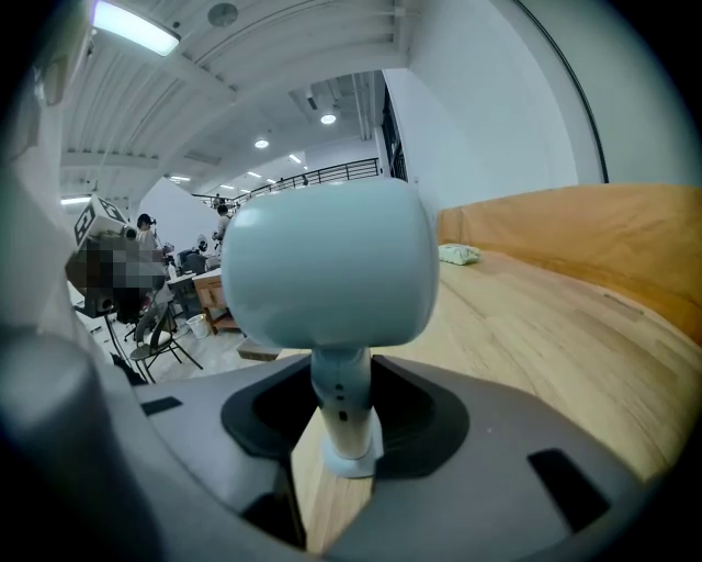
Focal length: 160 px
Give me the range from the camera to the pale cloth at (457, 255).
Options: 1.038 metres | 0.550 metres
0.550 metres
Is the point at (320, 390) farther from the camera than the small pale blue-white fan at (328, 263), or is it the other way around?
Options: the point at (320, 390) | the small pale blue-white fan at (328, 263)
the point at (320, 390)
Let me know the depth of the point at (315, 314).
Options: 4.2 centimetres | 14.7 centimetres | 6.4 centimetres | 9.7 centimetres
6.4 centimetres
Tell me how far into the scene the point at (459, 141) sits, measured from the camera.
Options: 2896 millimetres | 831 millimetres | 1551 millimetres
831 millimetres
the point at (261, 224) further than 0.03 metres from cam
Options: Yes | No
Yes
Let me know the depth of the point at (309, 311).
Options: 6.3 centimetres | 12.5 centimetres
6.3 centimetres
